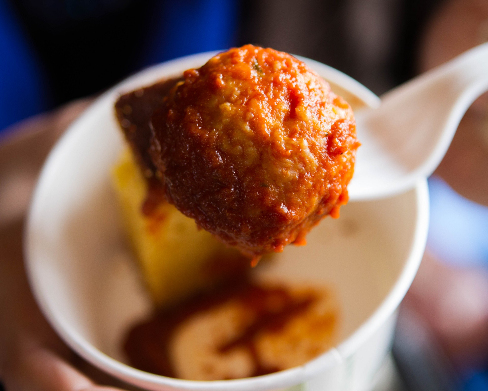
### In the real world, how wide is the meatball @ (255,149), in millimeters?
39 mm

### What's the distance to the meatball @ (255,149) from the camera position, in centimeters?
11.9 cm

